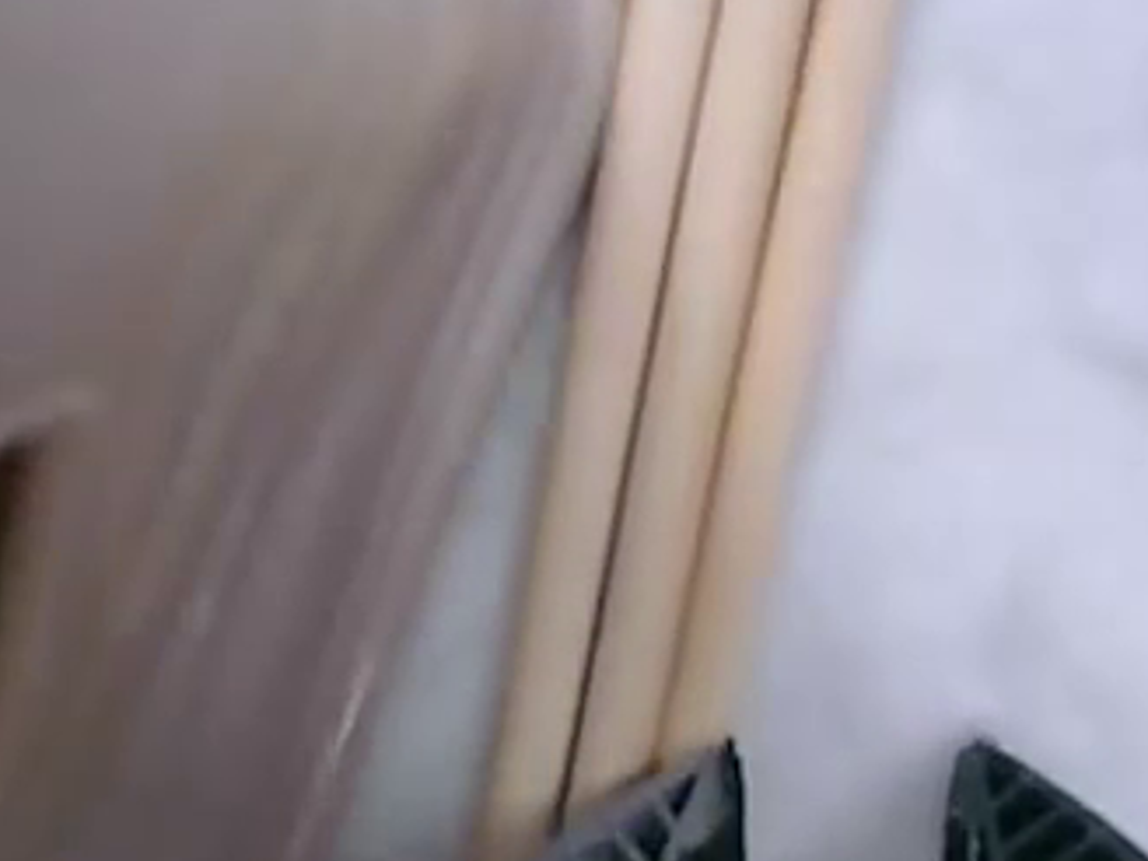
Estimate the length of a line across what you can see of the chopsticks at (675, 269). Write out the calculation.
Real size ~ 1.8 cm
Endpoints: (585, 249), (831, 304)
Size in pixels = sqrt((831 - 585)**2 + (304 - 249)**2) = 252 px
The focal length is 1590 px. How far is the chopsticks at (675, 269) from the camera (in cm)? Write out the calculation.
Distance from the camera = focal length * real size / size in pixels = 1590 * 1.8 / 252 = 11.4 cm
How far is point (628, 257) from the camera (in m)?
0.114
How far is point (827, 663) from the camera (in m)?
0.122
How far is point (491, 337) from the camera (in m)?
0.120
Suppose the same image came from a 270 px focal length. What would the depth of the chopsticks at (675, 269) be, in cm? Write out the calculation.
Distance from the camera = focal length * real size / size in pixels = 270 * 1.8 / 252 = 1.9 cm
